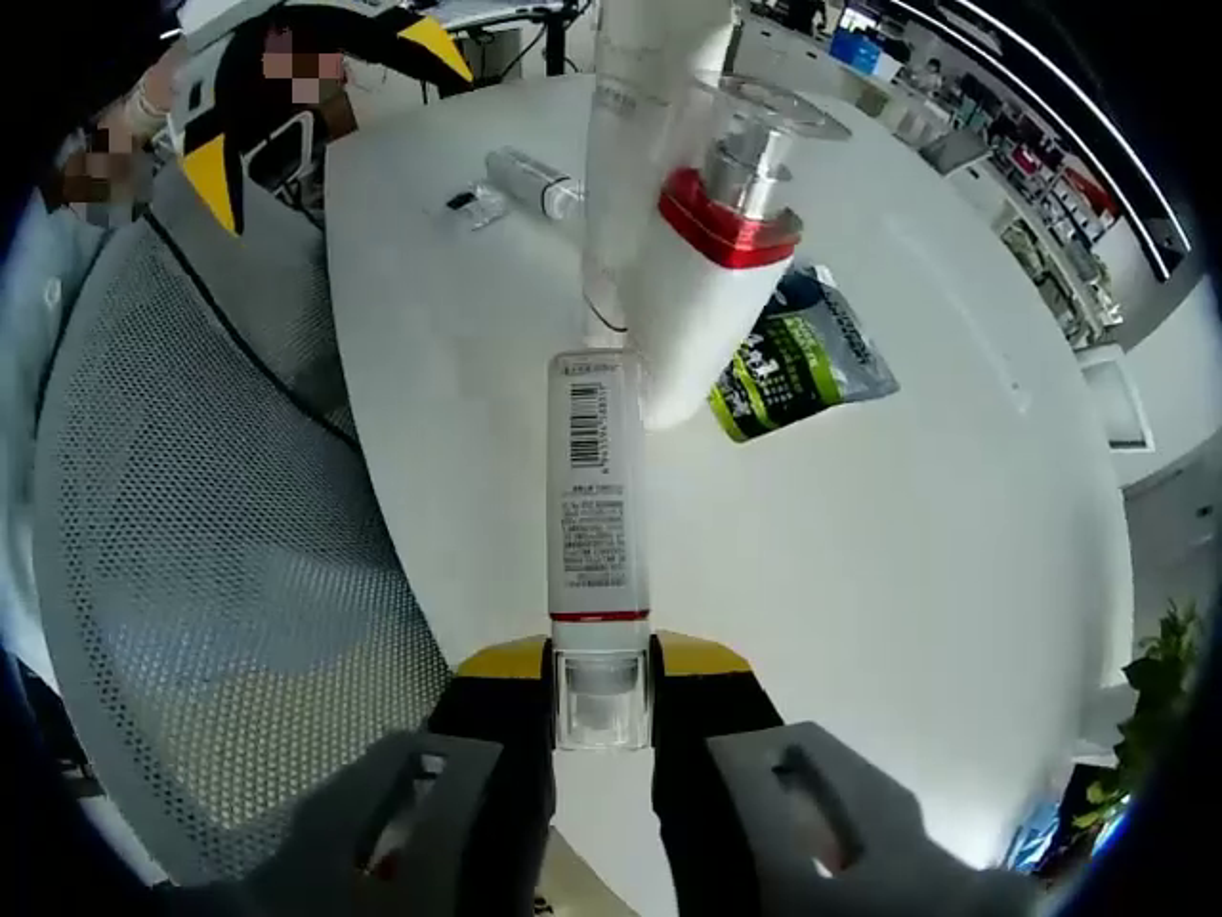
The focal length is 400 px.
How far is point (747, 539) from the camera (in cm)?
19.7
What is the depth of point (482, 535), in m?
0.186
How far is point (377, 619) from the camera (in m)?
0.164
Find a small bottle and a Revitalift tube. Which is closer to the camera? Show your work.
Small bottle: at (545, 190), depth ≈ 24.0 cm
Revitalift tube: at (596, 553), depth ≈ 10.8 cm
Compare the depths: 10.8 < 24.0
Closer to the camera: Revitalift tube
